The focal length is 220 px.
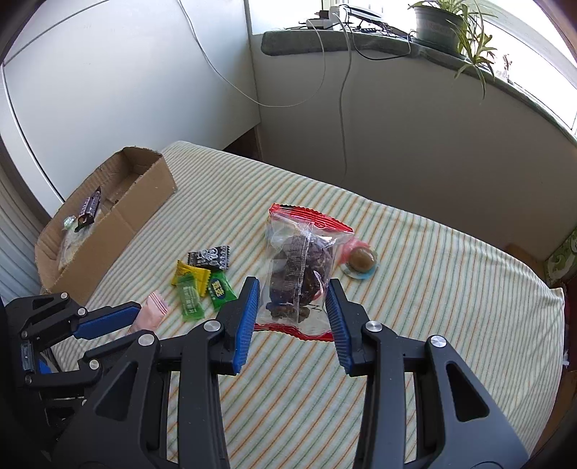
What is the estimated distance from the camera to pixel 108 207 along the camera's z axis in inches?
11.35

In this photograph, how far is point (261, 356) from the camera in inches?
6.40

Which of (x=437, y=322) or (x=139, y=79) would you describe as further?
(x=139, y=79)

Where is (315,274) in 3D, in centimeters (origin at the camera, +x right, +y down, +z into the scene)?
(1.3, 2.3, 10.8)

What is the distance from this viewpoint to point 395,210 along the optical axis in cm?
24.9

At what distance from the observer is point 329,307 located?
10.0 centimetres

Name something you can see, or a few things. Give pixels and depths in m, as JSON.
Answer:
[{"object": "yellow packet", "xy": [191, 276], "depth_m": 0.200}, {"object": "pink sachet", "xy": [152, 311], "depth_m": 0.116}, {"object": "black packet", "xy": [210, 257], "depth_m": 0.216}]

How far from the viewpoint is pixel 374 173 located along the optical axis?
588 millimetres

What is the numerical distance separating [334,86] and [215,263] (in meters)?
0.502

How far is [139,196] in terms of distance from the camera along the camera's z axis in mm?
238

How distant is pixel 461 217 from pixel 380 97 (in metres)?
0.404

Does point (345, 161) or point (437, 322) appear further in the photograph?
point (345, 161)

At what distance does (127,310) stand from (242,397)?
112 millimetres

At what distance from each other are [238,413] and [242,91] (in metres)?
0.706

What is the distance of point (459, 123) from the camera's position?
1.167 feet

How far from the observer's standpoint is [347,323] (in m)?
0.078

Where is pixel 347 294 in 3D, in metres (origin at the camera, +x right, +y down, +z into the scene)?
(0.052, 0.061, 0.193)

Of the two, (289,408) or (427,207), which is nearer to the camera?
(289,408)
